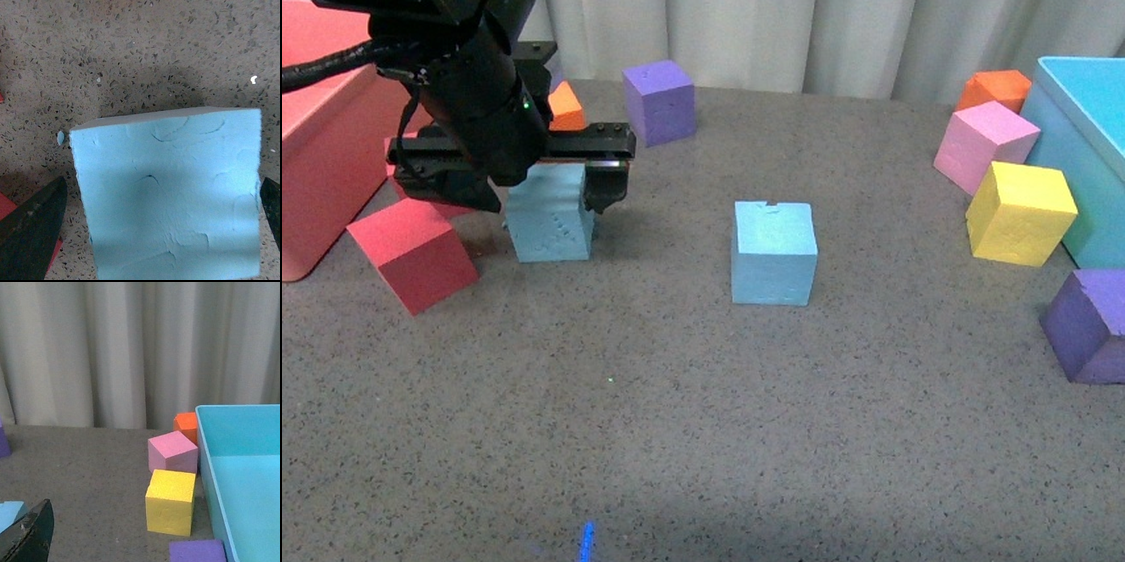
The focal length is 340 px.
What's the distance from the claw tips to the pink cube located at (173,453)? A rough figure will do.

Around 41 centimetres

